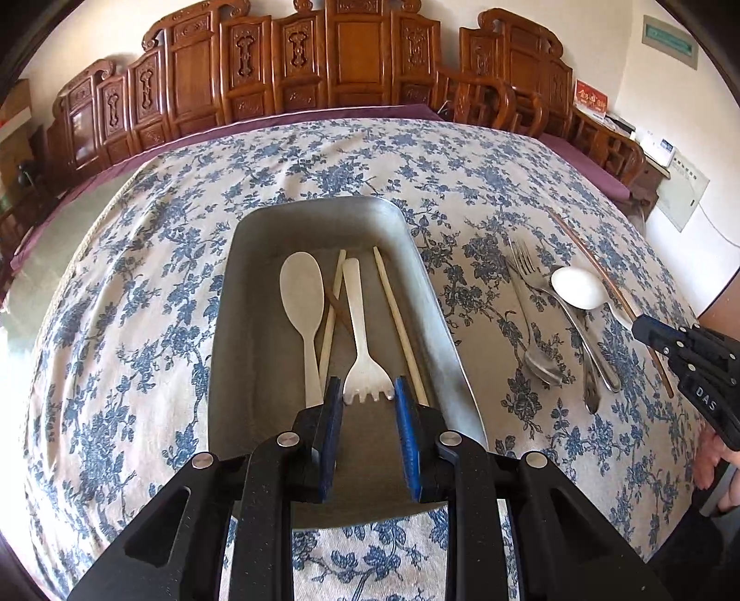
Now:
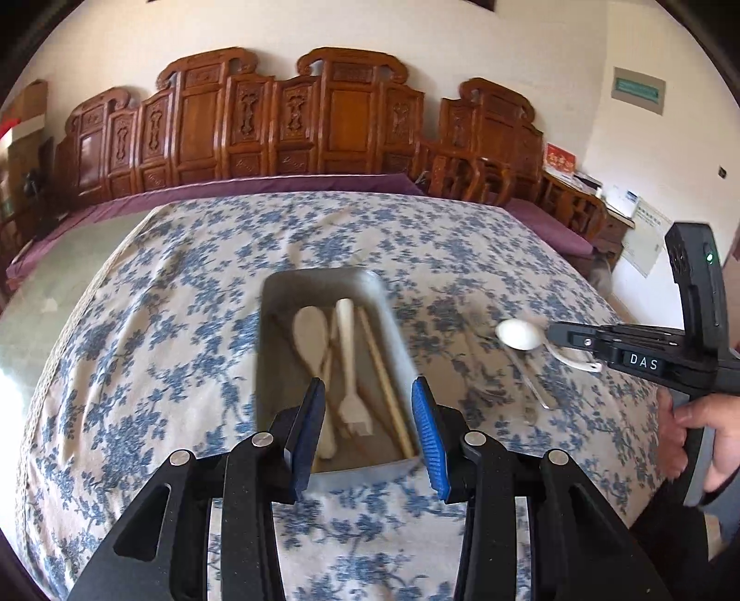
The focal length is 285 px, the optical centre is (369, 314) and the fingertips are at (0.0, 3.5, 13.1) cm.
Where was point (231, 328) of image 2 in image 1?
[208, 288]
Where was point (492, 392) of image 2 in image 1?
[549, 367]
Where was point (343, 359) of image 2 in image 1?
[350, 319]
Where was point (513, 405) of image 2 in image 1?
[573, 386]
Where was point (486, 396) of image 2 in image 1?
[541, 374]
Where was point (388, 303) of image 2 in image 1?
[413, 241]
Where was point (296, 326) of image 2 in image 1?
[284, 279]
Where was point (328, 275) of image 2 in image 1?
[332, 207]
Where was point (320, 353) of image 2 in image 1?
[317, 314]
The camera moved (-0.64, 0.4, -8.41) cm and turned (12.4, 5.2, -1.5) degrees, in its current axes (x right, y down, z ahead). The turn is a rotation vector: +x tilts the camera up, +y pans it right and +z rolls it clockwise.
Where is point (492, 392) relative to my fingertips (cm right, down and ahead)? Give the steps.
In image 1: (549, 367)
Lens distortion: significant, but it mostly cancels in the depth
Without the rotation = (549, 367) rotated by (-12.4, -5.2, 1.5) degrees = (523, 434)
Parallax in y = 434 - 392 = 42 px
Pixels from centre = 434 - 314 = 120 px
Depth = (focal length * move down - pixels from centre * move ahead) / parallax = (285 * 0.4 - 120 * (-8.41)) / 42 = (114 - (-1009.2)) / 42 = 1123.2 / 42 = 26.7 cm
Right of the camera: about 12.7 cm
Down from the camera: about 8.0 cm
Offset = (right, down, depth) - fingertips = (12.7, 8.0, 26.7) - (0.0, 3.5, 13.1) = (12.7, 4.5, 13.6) cm
Between the fingers? no
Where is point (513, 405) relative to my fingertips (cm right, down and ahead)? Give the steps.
In image 1: (573, 386)
Lens distortion: significant, but it mostly cancels in the depth
Without the rotation = (573, 386) rotated by (-12.4, -5.2, 1.5) degrees = (548, 455)
Parallax in y = 455 - 405 = 50 px
Pixels from centre = 455 - 314 = 141 px
Depth = (focal length * move down - pixels from centre * move ahead) / parallax = (285 * 0.4 - 141 * (-8.41)) / 50 = (114 - (-1185.81)) / 50 = 1299.81 / 50 = 26.0 cm
Right of the camera: about 15.0 cm
Down from the camera: about 9.5 cm
Offset = (right, down, depth) - fingertips = (15.0, 9.5, 26.0) - (0.0, 3.5, 13.1) = (15.0, 6.0, 12.9) cm
Between the fingers? no
